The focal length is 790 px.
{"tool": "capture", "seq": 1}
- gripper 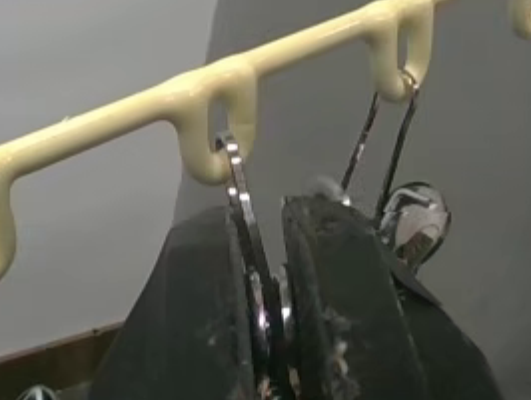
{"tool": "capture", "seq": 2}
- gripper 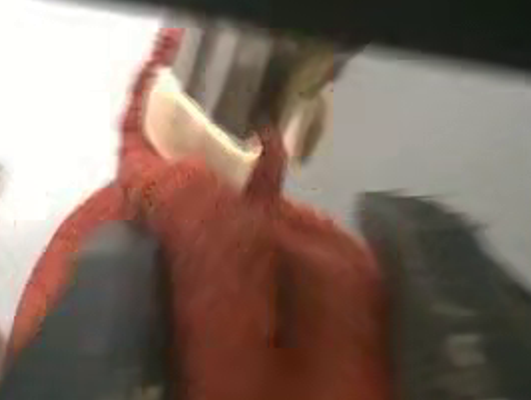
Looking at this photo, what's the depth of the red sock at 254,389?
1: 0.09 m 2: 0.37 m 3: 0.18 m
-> 1
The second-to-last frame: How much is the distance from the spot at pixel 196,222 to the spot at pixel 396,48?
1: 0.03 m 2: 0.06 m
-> 2
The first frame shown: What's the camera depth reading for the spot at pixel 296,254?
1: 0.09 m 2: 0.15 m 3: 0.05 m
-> 1
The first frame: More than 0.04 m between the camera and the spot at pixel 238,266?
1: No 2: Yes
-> 2
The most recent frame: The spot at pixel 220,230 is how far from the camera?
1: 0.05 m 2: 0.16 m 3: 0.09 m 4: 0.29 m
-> 3
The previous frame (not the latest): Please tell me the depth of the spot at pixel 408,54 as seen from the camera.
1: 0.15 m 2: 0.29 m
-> 1
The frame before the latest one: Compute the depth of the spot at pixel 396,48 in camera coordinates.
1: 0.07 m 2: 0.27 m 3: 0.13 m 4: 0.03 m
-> 3
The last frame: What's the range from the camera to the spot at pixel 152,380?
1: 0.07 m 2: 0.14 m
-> 1
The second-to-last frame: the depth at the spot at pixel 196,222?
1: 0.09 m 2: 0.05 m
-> 1
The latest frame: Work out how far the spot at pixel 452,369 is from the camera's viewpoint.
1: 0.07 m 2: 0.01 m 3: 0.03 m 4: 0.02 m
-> 1
